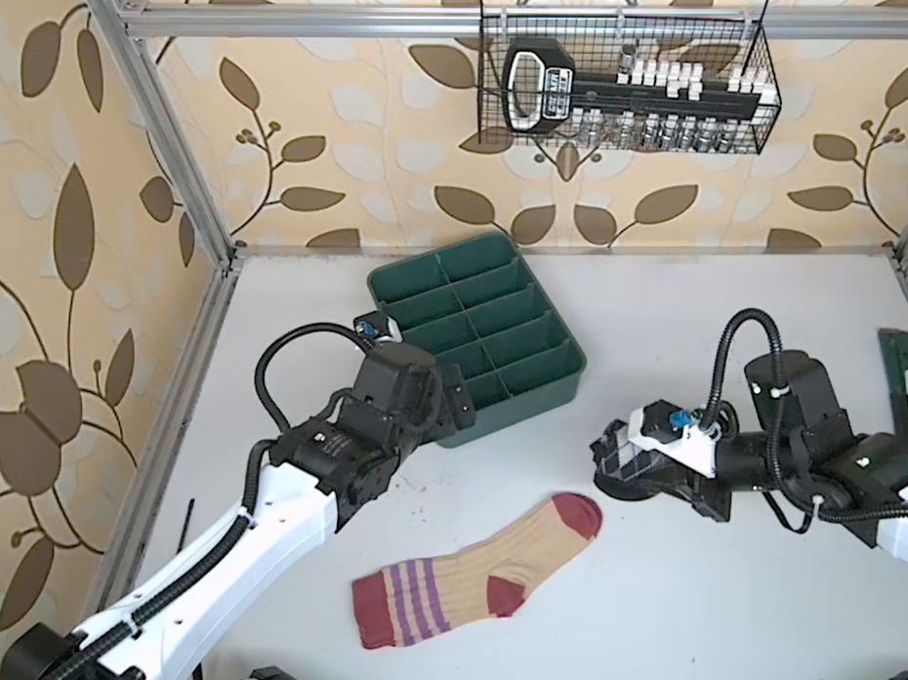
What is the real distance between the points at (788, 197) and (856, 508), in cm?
73.0
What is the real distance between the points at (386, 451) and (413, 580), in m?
0.33
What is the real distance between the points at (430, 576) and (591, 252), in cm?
61.8
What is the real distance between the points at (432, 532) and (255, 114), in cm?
65.6
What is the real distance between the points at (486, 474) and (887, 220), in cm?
80.4
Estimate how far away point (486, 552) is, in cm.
88.7
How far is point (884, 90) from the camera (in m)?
1.03
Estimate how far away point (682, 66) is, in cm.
82.4
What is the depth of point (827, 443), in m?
0.61
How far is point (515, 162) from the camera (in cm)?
112.6
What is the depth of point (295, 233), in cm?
124.2
